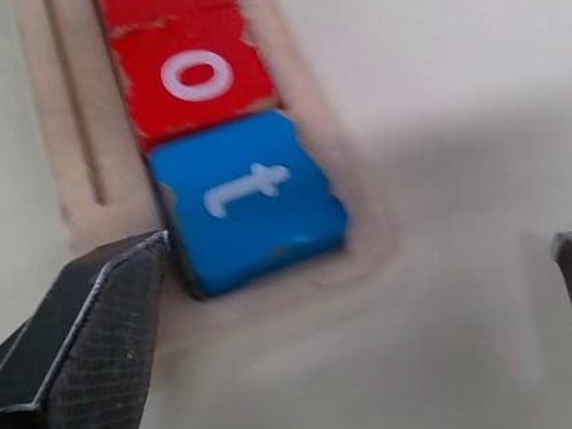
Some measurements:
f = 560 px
Question: Find the distance between the spot at pixel [246, 148] and the camera. Reply in plain English.
Answer: Approximately 11.0 centimeters.

Question: Could you tell me how far apart the spot at pixel [218, 260] and the spot at pixel [44, 13] really are? Reply in plain English.
Answer: I'd say 8.1 centimeters.

Question: what's the real distance the spot at pixel [259, 189] to the spot at pixel [301, 127]
Reply in plain English.
Answer: Looks like 2.5 centimeters.

Question: Hey, which is nearer the camera, the spot at pixel [218, 260] or the spot at pixel [301, 127]? Reply in plain English.
Answer: The spot at pixel [218, 260] is in front.

